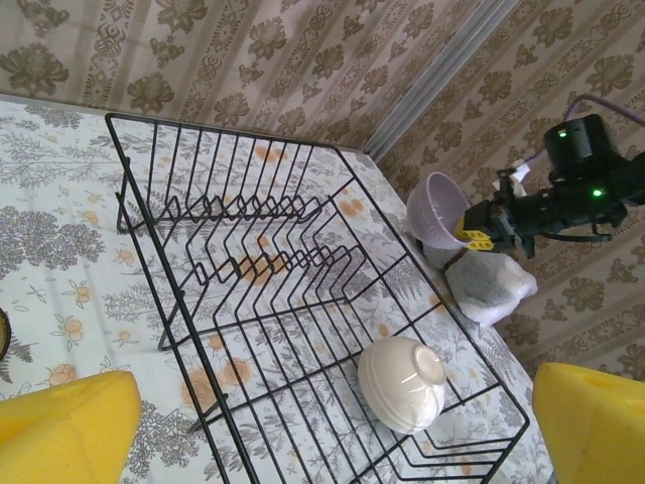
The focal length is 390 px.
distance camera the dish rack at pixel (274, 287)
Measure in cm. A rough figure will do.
Its depth is about 51 cm.
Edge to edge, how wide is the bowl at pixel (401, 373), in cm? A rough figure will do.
11 cm
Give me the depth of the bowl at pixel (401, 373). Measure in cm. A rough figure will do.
43 cm.
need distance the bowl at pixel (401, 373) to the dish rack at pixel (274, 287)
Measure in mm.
190 mm or so.
